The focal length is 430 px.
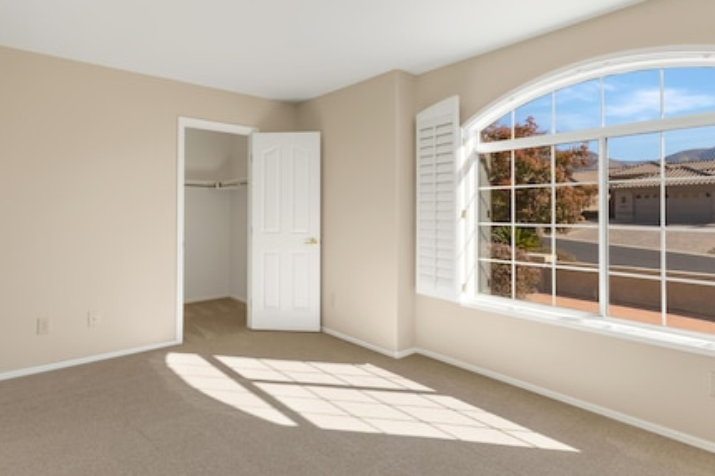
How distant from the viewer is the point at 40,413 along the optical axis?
9.31 feet

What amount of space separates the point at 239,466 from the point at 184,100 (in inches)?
135

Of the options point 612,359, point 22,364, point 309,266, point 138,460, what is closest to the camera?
point 138,460

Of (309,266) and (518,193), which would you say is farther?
(309,266)

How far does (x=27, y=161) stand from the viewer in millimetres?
3415

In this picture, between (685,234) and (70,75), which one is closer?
(685,234)

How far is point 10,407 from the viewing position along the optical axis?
115 inches

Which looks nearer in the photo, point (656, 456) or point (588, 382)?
point (656, 456)

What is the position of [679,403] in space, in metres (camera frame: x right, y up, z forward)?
(1.89, -0.96, 2.62)

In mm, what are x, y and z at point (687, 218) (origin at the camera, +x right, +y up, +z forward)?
(2056, 134, 2706)

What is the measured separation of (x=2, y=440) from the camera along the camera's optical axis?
252 centimetres

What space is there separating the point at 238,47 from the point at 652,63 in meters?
2.96

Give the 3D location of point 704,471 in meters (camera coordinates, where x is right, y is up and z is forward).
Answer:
(1.79, -1.20, 2.33)

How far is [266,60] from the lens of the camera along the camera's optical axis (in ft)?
11.9

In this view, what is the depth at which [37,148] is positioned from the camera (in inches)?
136

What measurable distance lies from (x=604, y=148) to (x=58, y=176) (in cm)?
431

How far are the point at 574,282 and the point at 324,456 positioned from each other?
2187mm

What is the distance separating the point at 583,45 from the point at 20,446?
4295 mm

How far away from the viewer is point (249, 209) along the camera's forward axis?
15.9ft

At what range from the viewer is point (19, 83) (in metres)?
3.34

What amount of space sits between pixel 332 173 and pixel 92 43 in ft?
8.01

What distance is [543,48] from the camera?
3132mm

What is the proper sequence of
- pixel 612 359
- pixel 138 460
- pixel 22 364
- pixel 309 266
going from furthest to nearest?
pixel 309 266
pixel 22 364
pixel 612 359
pixel 138 460
